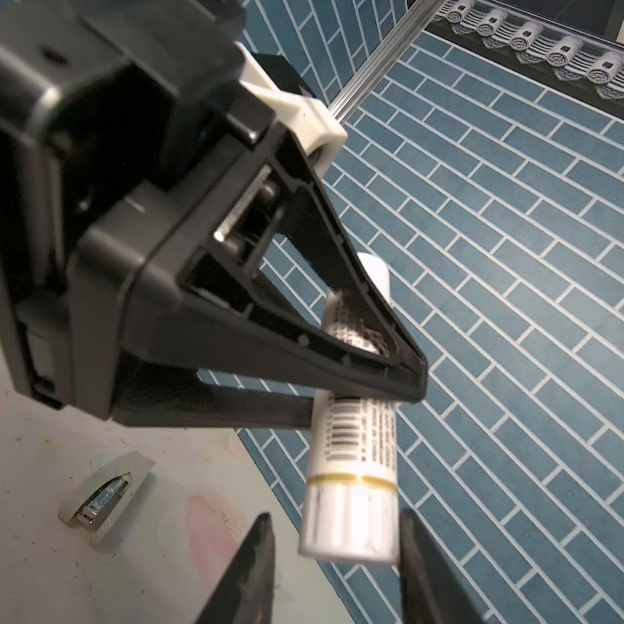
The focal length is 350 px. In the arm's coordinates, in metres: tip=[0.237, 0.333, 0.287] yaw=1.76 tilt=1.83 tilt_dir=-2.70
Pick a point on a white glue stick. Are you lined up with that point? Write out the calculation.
White glue stick: pixel (351, 490)
Spot straight below the gripper: (326, 528)
Offset right in the image ≈ -0.005 m (as if seen from straight overhead; perspective puts the point's pixel right of the landing spot)
Offset up in the image ≈ -0.007 m (as if seen from straight overhead; perspective puts the point's pixel above the landing spot)
Image right, in the arm's axes = (cos(yaw), sin(yaw)) = (cos(1.76), sin(1.76)) = (-0.188, 0.982)
Image up, in the arm's axes = (-sin(yaw), cos(yaw)) = (-0.982, -0.188)
Move = offset right × image right + offset up × image up = -0.005 × (-0.188, 0.982) + (-0.007) × (-0.982, -0.188) = (0.008, -0.004) m
New position = tip + move = (0.237, 0.333) + (0.008, -0.004) = (0.245, 0.329) m
Length of the move = √(0.008² + (-0.004)²) = 0.009 m
Lined up (within 0.02 m)? 0.009 < 0.02, so yes
